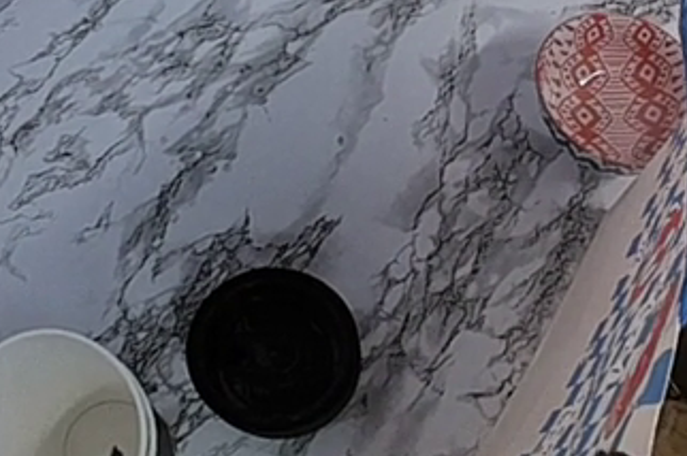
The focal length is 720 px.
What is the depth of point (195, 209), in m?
0.45
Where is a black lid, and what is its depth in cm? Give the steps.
Position in the image: (272, 350)
Endpoints: (186, 353), (359, 353)
Size in the image = 359 - 186 = 173 px
Physical size ≈ 9.0 cm
Depth = focal length · physical size / size in the image = 720 · 9.0 / 173 = 37.5 cm
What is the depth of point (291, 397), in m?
0.36
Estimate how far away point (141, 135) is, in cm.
47.4
